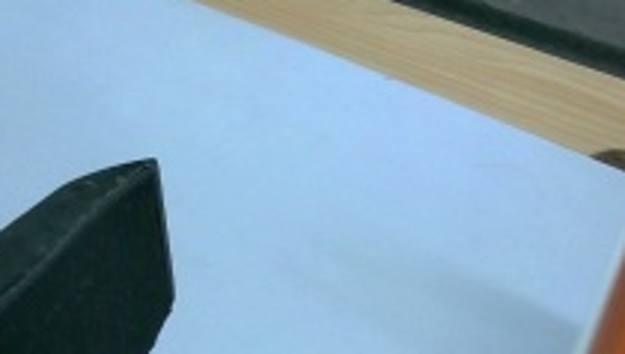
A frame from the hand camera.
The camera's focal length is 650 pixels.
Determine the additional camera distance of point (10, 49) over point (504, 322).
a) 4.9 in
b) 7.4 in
b
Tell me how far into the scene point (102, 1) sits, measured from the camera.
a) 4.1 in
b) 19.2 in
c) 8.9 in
b
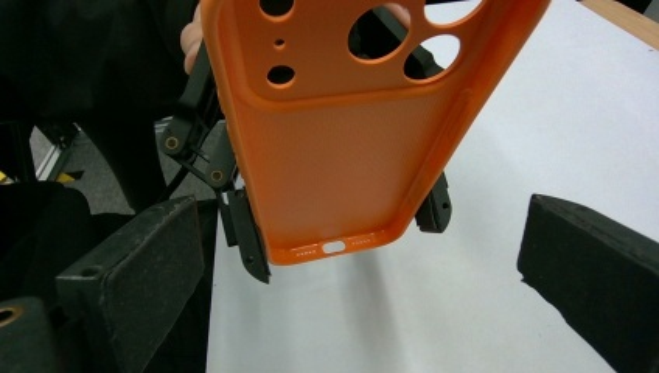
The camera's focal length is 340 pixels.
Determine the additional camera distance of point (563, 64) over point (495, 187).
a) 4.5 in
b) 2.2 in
a
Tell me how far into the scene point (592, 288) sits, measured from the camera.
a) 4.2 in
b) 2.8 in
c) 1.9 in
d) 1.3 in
b
